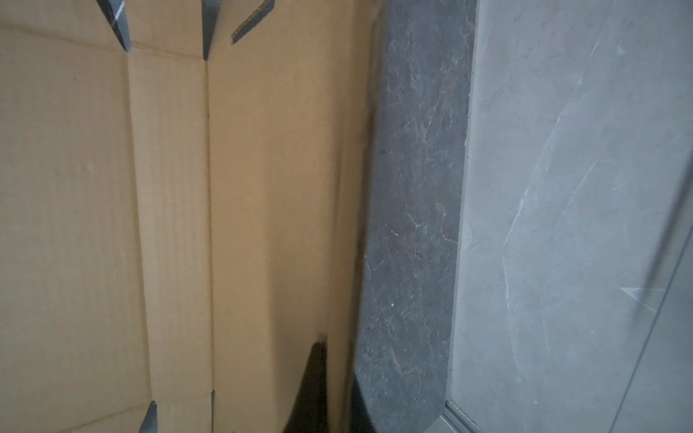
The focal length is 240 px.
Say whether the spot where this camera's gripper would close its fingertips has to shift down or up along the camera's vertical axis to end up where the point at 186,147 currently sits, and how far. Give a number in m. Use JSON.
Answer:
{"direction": "up", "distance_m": 0.102}

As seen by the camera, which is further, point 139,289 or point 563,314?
point 563,314

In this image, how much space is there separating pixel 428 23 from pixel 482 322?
0.49 metres

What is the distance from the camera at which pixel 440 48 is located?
310 millimetres

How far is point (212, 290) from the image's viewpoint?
0.698ft

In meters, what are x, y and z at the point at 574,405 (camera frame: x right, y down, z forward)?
(0.378, 0.273, 0.377)

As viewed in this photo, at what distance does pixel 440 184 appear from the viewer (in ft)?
1.23

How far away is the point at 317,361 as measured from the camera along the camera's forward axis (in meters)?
0.08

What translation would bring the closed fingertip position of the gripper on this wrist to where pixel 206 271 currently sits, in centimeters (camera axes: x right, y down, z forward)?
(-10.8, -0.6, 11.6)

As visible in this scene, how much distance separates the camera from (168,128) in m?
0.18

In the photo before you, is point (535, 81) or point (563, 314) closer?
point (535, 81)

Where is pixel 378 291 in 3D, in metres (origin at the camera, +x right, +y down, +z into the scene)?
(0.067, 0.103, 0.357)

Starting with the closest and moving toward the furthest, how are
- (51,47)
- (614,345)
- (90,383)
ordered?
(51,47) → (90,383) → (614,345)

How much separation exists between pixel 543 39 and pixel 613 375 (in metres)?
0.43

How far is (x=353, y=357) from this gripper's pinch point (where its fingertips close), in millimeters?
23

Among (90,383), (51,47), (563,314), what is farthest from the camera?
(563,314)

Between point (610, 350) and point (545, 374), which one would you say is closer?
point (610, 350)

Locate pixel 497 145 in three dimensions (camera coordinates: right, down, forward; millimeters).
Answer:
(259, -105, 378)

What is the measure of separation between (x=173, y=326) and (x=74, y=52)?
0.636ft

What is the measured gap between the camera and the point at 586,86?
0.28 m

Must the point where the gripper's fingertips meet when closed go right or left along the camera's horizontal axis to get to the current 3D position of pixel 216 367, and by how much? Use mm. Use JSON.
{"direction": "left", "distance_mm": 102}

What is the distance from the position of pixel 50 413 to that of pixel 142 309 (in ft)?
0.28

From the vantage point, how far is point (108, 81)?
0.16 m

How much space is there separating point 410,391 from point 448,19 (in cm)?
57.9

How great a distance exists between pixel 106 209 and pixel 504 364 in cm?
62.8

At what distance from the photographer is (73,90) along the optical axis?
15.6 cm

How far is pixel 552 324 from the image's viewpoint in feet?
1.23
